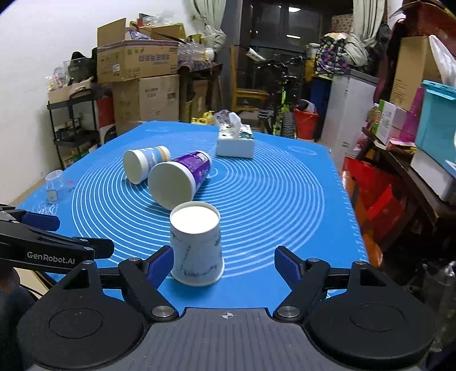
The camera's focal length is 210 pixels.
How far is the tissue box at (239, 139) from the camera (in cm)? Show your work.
True span ≈ 8.8 cm
Edges: (217, 138), (254, 141)
Span in pixels = sqrt((254 - 217)^2 + (141 - 138)^2) = 37 px
Distance = focal length * true span / span in pixels = 210 * 8.8 / 37 = 49.9 cm
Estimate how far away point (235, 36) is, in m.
1.884
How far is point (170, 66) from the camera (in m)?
1.128
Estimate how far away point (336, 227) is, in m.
0.333
